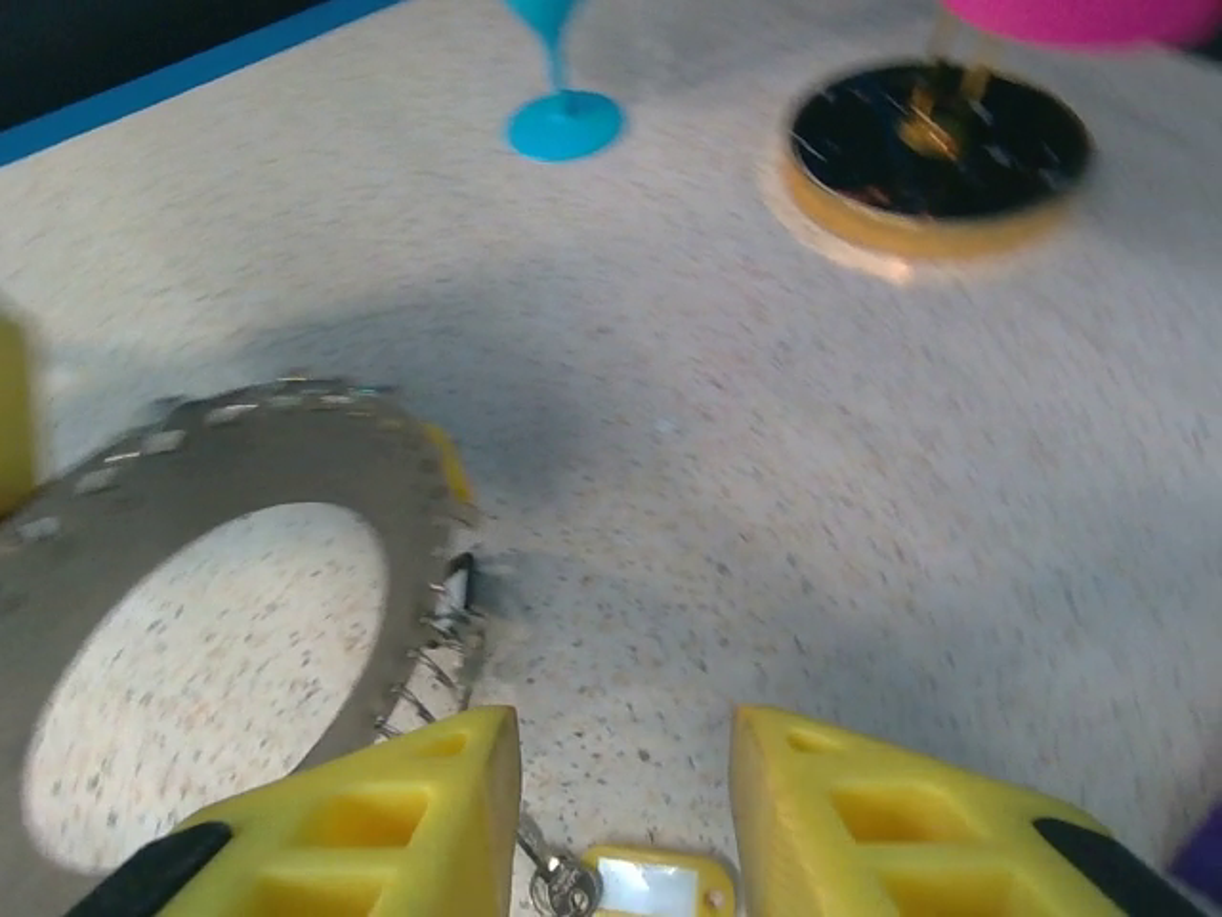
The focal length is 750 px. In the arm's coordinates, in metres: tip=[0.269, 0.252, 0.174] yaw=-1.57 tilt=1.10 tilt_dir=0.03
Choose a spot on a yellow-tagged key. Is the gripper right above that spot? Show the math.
Yellow-tagged key: at (659, 883)
Spot straight below the gripper: (655, 900)
Error right in the picture: about 0.001 m
Error up in the picture: about 0.005 m
Picture right, in the arm's axes = (cos(yaw), sin(yaw)) = (cos(-1.57), sin(-1.57)) = (0.001, -1.000)
Picture up, in the arm's axes = (-sin(yaw), cos(yaw)) = (1.000, 0.001)
Move = error right * picture right + error up * picture up = 0.001 * (0.001, -1.000) + 0.005 * (1.000, 0.001) = (0.005, -0.001) m
Goal = tip + move = (0.269, 0.252) + (0.005, -0.001) = (0.274, 0.251) m
Length of the move = sqrt(0.005^2 + (-0.001)^2) = 0.005 m
Lined up (within 0.02 m)? 0.005 < 0.02, so yes
